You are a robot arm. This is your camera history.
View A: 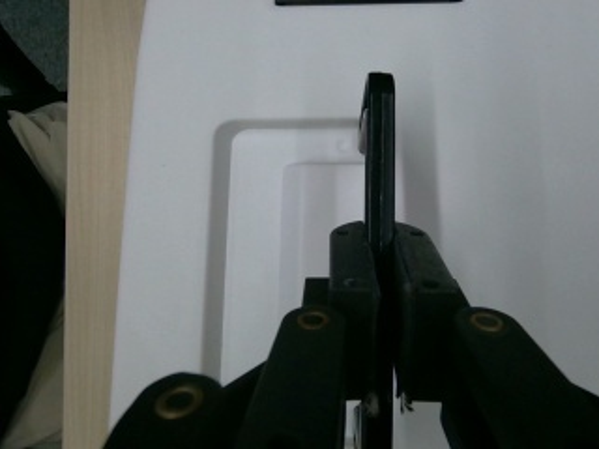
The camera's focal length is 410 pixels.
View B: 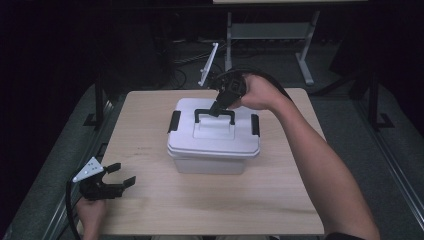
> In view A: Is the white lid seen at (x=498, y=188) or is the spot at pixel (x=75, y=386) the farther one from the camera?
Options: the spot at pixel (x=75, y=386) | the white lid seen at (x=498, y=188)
the spot at pixel (x=75, y=386)
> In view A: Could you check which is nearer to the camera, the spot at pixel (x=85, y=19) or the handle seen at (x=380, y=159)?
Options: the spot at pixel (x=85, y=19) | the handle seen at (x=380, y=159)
the handle seen at (x=380, y=159)
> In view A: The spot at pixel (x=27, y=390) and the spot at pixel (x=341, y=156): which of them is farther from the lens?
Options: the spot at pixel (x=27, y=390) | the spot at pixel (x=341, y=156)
the spot at pixel (x=27, y=390)
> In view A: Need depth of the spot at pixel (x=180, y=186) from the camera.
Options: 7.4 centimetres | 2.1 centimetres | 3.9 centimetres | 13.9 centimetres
13.9 centimetres
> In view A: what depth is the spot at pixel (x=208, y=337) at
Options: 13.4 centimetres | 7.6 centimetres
13.4 centimetres
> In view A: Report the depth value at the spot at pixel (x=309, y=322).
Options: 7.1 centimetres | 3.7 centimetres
7.1 centimetres
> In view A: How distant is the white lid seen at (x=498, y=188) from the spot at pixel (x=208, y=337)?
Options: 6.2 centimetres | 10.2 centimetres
10.2 centimetres
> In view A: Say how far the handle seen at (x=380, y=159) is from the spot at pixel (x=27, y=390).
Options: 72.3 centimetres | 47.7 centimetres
47.7 centimetres
